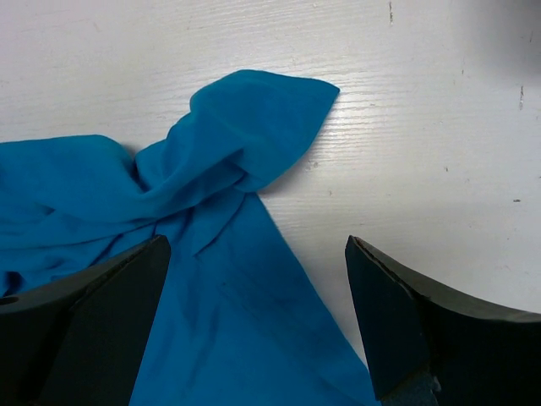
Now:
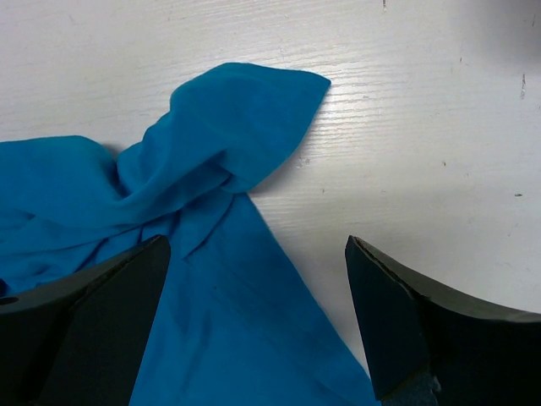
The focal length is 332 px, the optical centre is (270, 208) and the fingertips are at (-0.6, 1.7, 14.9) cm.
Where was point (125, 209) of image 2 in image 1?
[148, 202]
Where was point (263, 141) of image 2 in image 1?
[276, 143]
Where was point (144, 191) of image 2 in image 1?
[166, 185]
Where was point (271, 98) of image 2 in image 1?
[284, 103]
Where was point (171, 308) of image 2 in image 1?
[180, 303]
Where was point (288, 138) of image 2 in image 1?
[299, 141]
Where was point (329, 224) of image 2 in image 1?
[335, 225]
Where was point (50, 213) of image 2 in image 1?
[70, 208]
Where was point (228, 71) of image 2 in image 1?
[244, 78]
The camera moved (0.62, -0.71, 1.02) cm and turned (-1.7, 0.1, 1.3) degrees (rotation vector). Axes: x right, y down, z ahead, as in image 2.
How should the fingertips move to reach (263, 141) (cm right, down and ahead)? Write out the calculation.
Match in image 1: (276, 143)
Lens distortion: small
With the camera's turn undone = (276, 143) rotated by (1.7, -0.1, -1.3) degrees = (274, 133)
Parallax in x = 274 - 263 = 11 px
Pixels from centre = 274 - 270 = 4 px
Depth = (focal length * move right - pixels from centre * move ahead) / parallax = (332 * 0.62 - 4 * 1.02) / 11 = (205.84 - 4.08) / 11 = 201.76 / 11 = 18.3 cm
Right of the camera = (x - centre x) * depth / focal length = (263 - 270) * 18.3 / 332 = -0.4 cm
Down from the camera = (y - centre y) * depth / focal length = (141 - 208) * 18.3 / 332 = -3.7 cm
From the fingertips = (right, down, depth) - fingertips = (-0.4, -3.7, 18.3) - (-0.6, 1.7, 14.9) = (0.2, -5.4, 3.4) cm
Between the fingers? no
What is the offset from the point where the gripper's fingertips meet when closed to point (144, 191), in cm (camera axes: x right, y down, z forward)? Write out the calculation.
Match in image 1: (166, 185)
Lens distortion: small
With the camera's turn undone = (166, 185) rotated by (1.7, -0.1, -1.3) degrees = (165, 177)
Parallax in x = 165 - 144 = 21 px
Pixels from centre = 165 - 270 = -105 px
Depth = (focal length * move right - pixels from centre * move ahead) / parallax = (332 * 0.62 - (-105) * 1.02) / 21 = (205.84 - (-107.1)) / 21 = 312.94 / 21 = 14.9 cm
Right of the camera = (x - centre x) * depth / focal length = (144 - 270) * 14.9 / 332 = -5.7 cm
Down from the camera = (y - centre y) * depth / focal length = (191 - 208) * 14.9 / 332 = -0.8 cm
From the fingertips = (right, down, depth) - fingertips = (-5.7, -0.8, 14.9) - (-0.6, 1.7, 14.9) = (-5.1, -2.5, 0.0) cm
Between the fingers? no
